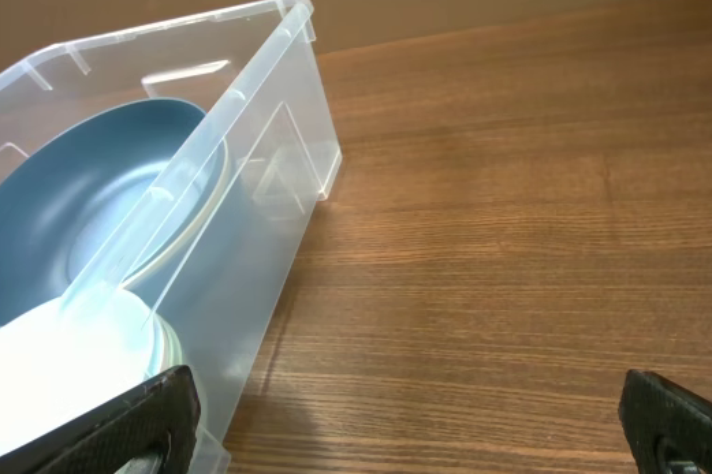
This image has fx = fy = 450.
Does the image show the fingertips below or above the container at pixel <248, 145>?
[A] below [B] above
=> A
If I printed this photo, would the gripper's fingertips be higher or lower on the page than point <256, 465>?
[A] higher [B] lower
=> A
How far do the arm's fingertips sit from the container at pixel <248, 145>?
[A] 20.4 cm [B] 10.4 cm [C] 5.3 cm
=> A
